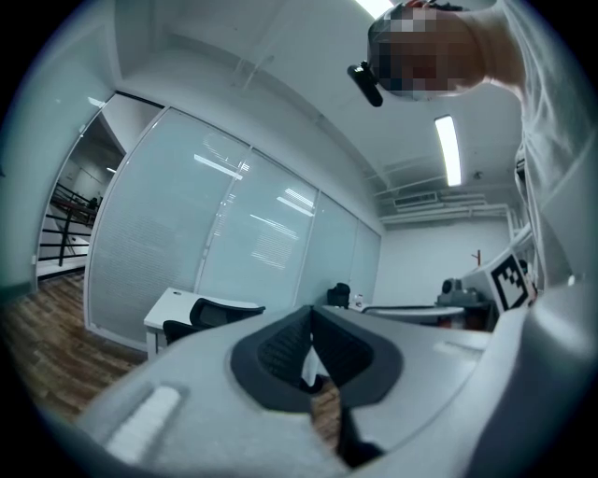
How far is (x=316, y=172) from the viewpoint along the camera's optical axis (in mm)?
2191

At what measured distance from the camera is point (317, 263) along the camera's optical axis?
2.12 m

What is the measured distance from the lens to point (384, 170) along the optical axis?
2.65 metres

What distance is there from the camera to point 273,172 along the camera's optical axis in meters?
1.72

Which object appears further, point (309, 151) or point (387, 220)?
point (387, 220)

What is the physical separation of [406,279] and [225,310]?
3.67 meters

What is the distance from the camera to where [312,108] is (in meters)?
1.96

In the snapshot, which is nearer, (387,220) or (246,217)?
(246,217)

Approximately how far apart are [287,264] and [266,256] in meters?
0.31

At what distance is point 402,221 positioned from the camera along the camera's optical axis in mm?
3081

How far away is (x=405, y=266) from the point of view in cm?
294.1

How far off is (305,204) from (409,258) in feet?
9.43

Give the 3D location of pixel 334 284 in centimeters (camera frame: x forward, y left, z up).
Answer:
(235.3, -56.5, -79.1)

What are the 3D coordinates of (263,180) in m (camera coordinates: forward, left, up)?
(1.629, 0.485, 0.719)

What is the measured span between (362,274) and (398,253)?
1.22m

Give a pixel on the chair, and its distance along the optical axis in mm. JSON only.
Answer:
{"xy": [210, 316], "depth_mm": 486}

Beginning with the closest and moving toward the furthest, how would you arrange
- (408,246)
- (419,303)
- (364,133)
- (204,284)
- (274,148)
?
(204,284)
(274,148)
(364,133)
(419,303)
(408,246)

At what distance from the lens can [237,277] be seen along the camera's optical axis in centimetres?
140.7
